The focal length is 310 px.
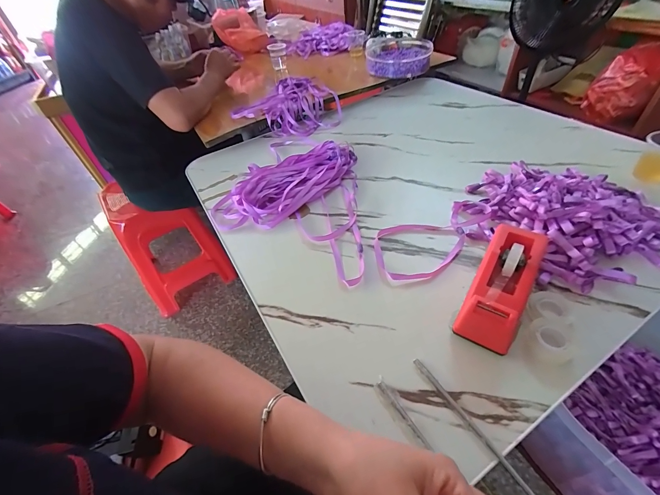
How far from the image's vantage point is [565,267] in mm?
412

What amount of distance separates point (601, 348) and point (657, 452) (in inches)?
14.75

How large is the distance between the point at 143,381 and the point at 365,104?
0.875m

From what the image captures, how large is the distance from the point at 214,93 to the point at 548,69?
1.577m

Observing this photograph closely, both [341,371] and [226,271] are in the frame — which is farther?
[226,271]

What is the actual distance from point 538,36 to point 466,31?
1135 mm

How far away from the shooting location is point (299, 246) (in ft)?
1.706

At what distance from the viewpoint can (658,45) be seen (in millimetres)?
1117

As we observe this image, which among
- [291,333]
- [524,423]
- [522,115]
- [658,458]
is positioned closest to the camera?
[524,423]

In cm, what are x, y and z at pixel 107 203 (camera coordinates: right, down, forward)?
(-83.3, -16.2, 113.9)

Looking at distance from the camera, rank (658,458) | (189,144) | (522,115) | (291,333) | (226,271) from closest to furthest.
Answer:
(291,333)
(658,458)
(522,115)
(189,144)
(226,271)

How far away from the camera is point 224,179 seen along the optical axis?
2.270ft

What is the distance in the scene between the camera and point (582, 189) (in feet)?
1.571

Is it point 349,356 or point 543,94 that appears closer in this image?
point 349,356

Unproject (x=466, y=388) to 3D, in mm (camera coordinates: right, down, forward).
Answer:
(148, 153, 332)

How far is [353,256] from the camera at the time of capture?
0.482 m

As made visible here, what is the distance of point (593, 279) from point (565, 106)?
153.6 centimetres

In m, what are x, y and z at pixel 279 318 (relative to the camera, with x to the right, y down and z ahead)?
(-0.069, 0.097, 0.418)

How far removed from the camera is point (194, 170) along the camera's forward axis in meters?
0.744

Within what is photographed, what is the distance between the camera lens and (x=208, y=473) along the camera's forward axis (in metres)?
0.419

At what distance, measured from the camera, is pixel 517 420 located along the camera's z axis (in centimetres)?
30.6

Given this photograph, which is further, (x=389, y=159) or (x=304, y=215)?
(x=389, y=159)

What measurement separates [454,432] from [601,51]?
1934 mm
